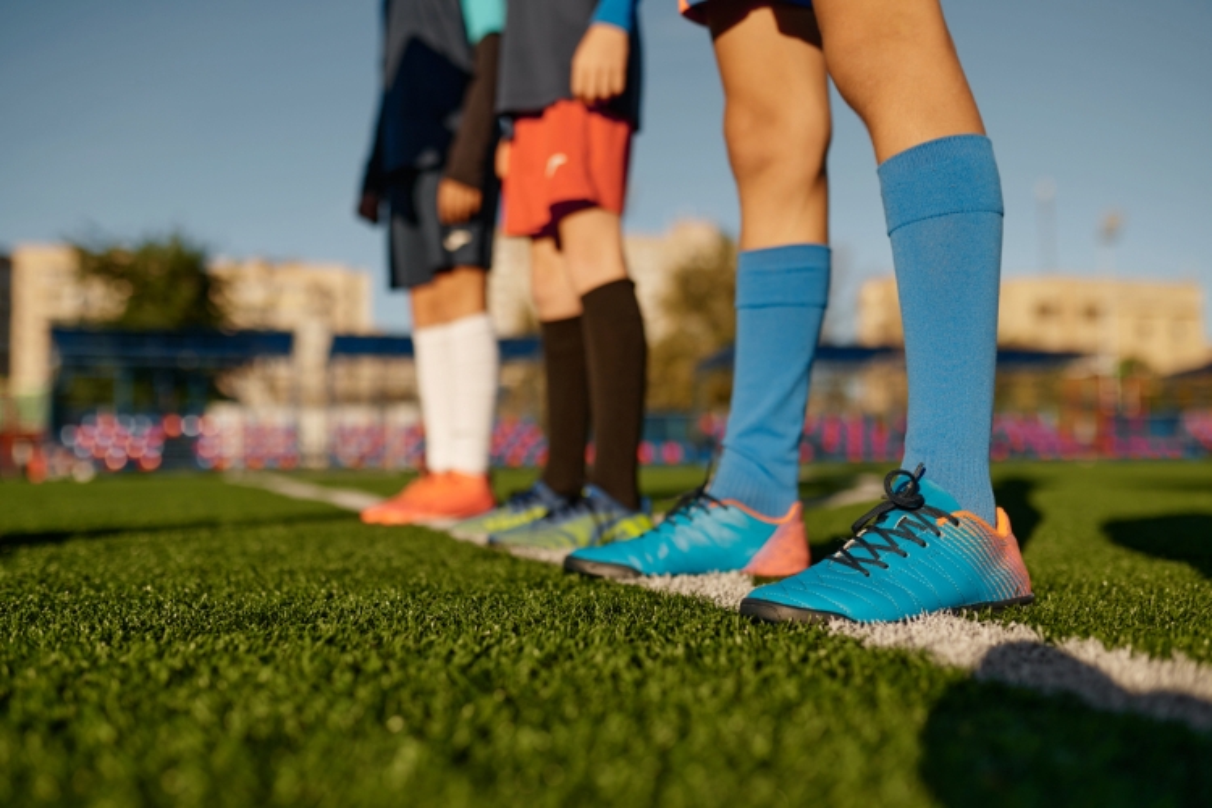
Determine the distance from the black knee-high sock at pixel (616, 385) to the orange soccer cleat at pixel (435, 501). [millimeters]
607 mm
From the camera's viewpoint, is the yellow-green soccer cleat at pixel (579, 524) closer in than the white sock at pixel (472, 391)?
yep
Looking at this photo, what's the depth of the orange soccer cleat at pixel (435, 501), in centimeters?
199.9 cm
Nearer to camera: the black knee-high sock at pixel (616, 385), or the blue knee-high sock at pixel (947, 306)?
the blue knee-high sock
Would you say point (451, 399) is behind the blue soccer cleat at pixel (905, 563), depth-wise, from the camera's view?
yep
